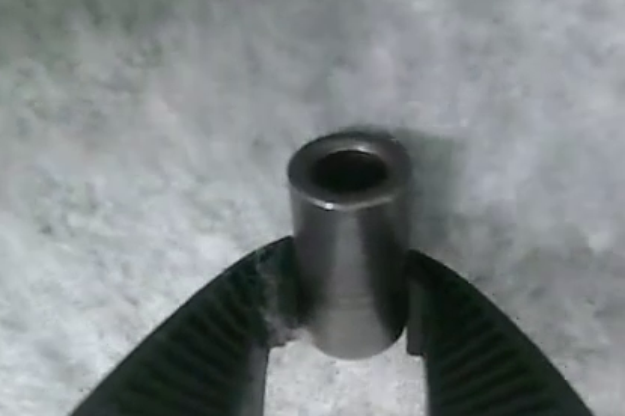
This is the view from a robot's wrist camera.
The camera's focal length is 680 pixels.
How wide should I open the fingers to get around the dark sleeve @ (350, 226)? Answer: 0.018 m.
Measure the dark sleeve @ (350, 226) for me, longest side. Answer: 0.039 m.
